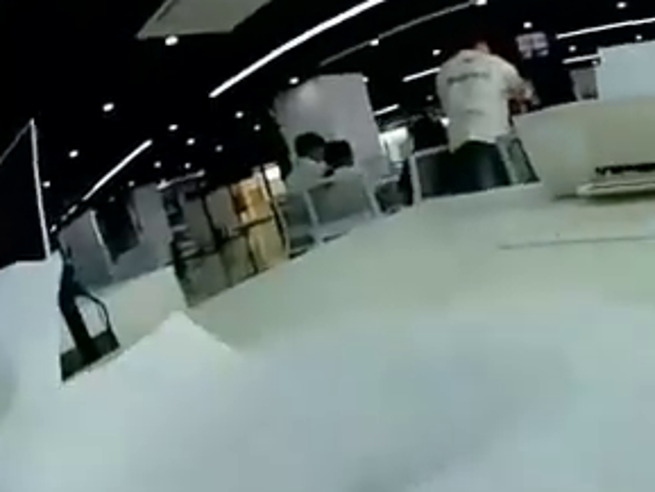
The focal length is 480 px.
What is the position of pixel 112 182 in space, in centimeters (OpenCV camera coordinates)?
(-267.3, -88.8, 549.3)

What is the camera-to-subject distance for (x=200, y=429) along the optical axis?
10.20 inches

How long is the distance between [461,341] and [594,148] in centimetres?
54.6

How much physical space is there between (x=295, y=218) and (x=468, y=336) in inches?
118.88

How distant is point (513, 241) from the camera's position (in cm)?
49.6

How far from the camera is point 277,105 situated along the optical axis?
18.401 ft

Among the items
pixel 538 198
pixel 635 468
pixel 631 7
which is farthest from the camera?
pixel 631 7

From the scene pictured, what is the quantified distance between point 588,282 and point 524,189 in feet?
2.322

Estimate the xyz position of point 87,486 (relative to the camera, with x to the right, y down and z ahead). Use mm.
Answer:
(-136, 118, 211)

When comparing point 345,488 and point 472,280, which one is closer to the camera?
point 345,488

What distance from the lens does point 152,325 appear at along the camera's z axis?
1.998 metres

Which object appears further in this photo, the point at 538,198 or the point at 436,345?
the point at 538,198

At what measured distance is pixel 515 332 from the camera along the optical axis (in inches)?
10.02

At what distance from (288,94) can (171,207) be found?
189.7 cm

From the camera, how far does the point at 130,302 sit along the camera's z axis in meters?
1.939

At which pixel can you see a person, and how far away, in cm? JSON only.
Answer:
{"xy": [481, 98], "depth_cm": 237.6}

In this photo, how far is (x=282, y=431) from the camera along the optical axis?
0.227 meters

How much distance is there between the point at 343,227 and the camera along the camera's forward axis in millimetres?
3095
